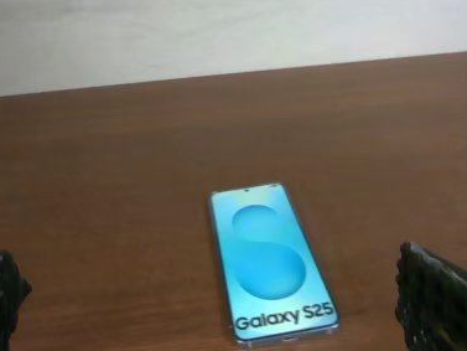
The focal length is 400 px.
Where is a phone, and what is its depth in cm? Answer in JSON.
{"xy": [281, 306], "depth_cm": 26.7}
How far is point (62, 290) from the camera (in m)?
0.30
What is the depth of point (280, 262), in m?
0.30
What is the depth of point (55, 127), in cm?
52.6
